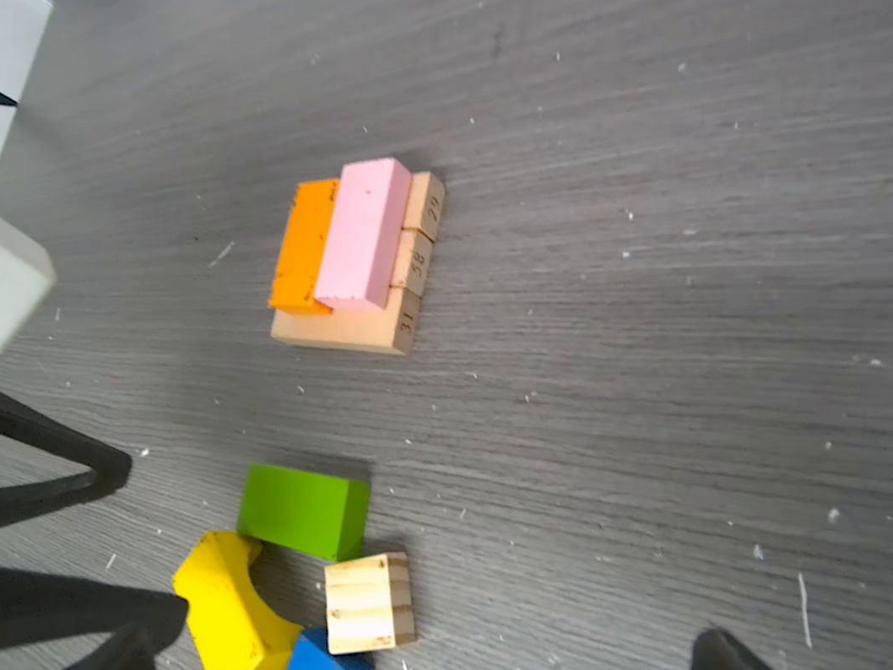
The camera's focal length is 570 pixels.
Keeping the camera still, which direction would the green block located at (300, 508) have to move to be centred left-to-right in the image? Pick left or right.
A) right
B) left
A) right

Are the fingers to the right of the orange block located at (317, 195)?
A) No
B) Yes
B) Yes

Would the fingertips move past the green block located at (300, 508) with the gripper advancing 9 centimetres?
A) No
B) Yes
A) No

